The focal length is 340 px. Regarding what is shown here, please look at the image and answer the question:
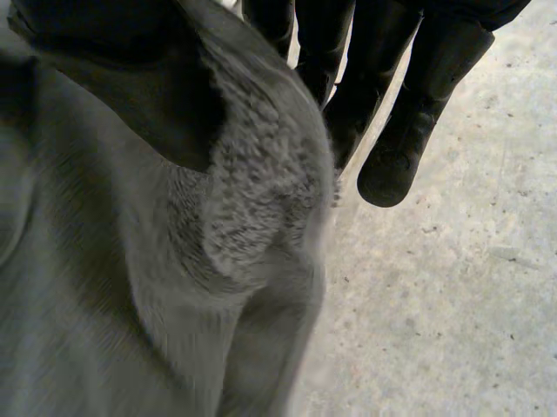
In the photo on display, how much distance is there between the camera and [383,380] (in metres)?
0.549

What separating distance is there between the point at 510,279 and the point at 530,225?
3.90 inches

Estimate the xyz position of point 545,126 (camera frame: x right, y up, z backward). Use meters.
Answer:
(0.488, 0.143, -0.613)

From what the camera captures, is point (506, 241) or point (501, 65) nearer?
point (506, 241)

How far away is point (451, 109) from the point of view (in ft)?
2.250

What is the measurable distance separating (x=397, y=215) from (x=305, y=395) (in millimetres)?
359

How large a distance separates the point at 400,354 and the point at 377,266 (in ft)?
0.489

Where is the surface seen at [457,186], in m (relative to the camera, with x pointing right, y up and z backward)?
(0.334, 0.035, -0.626)

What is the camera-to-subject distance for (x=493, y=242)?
1.873ft

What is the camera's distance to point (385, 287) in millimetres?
603

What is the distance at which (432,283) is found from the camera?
0.579 metres

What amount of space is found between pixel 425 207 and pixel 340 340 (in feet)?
0.937

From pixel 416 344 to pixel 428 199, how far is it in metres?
0.257

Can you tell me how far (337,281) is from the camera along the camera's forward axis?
0.635 meters

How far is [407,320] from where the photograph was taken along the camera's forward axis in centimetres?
57.1

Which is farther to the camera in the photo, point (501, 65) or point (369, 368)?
point (501, 65)

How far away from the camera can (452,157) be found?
649 millimetres

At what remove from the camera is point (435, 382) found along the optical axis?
1.721ft

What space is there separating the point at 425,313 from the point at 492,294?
0.350 feet

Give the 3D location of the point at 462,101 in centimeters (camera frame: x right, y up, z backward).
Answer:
(37.6, 21.0, -68.3)

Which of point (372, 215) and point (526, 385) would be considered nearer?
point (526, 385)
